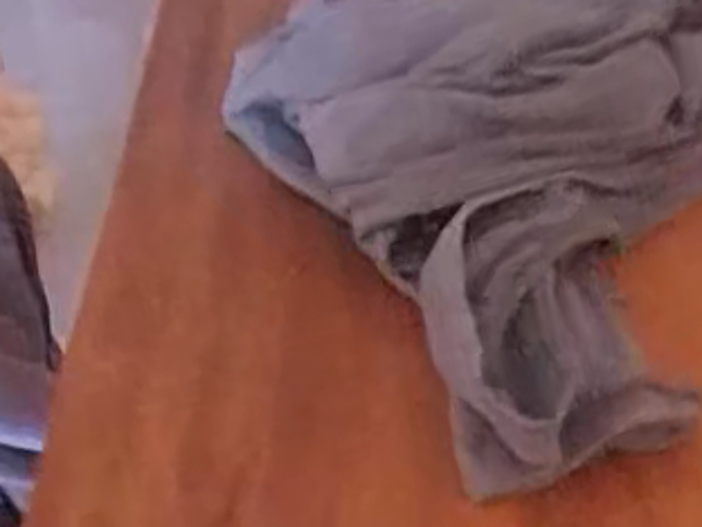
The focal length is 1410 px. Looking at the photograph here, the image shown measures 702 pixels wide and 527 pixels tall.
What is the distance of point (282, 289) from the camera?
943 millimetres

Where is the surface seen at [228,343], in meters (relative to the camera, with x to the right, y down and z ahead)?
(-0.082, 0.053, 0.945)

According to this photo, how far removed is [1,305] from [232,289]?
0.939ft

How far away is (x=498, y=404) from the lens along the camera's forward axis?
0.766 metres

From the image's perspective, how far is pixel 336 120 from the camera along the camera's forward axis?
0.946 meters

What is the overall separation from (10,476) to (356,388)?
0.424 m

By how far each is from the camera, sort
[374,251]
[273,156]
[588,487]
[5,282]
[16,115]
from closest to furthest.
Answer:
[588,487], [374,251], [273,156], [5,282], [16,115]

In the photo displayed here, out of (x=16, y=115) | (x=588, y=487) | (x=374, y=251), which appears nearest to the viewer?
(x=588, y=487)

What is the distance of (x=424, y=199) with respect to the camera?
2.943 feet

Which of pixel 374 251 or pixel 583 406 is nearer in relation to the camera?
pixel 583 406

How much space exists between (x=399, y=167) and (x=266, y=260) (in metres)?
0.122

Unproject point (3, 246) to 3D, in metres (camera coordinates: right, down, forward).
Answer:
(-0.288, -0.014, 1.184)

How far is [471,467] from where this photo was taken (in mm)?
764

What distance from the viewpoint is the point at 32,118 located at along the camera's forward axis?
1.462 metres

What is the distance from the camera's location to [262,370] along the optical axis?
2.974ft

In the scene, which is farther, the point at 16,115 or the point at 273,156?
the point at 16,115

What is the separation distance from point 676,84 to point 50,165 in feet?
2.410

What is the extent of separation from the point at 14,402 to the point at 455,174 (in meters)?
0.456

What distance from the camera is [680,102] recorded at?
1.002 m

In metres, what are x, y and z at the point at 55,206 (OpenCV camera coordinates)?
(-0.308, -0.059, 1.490)

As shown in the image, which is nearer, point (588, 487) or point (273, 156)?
point (588, 487)

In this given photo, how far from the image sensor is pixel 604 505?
29.22 inches

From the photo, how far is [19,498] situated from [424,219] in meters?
0.469
